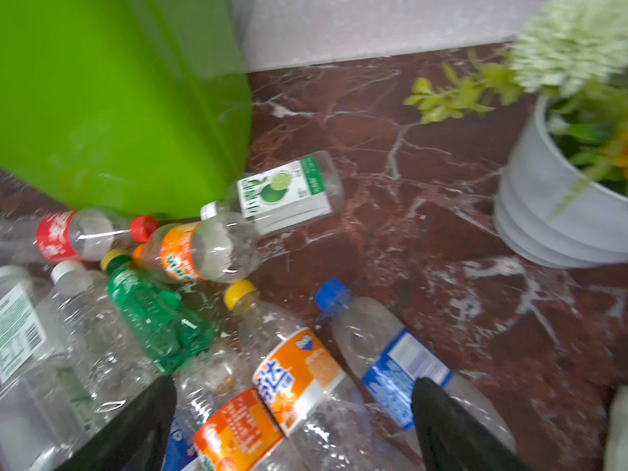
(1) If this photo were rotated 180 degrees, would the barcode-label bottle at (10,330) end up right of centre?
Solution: Yes
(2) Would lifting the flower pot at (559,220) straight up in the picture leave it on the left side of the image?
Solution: No
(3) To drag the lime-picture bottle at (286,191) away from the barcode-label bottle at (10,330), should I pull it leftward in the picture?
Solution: No
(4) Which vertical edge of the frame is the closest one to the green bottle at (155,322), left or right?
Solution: Left
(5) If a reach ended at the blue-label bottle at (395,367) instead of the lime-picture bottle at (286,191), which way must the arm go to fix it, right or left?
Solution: Left
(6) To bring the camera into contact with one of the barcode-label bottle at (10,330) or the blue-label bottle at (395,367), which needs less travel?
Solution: The blue-label bottle
